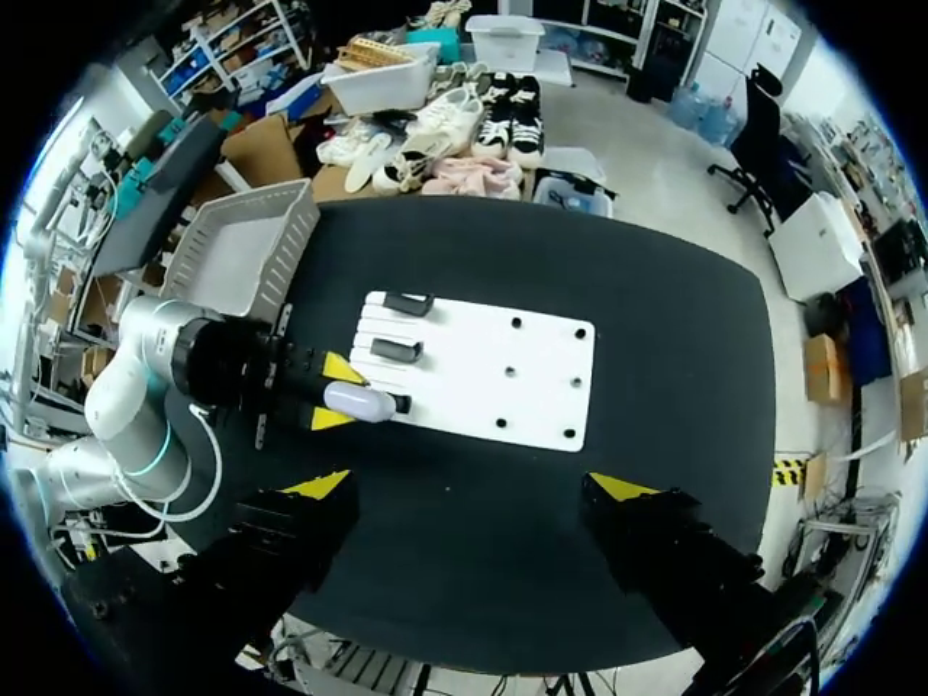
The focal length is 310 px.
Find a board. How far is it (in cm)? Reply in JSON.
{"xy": [493, 371], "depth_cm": 35.7}
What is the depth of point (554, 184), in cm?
108.3
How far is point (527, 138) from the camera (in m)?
0.682
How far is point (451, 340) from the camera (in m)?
0.368
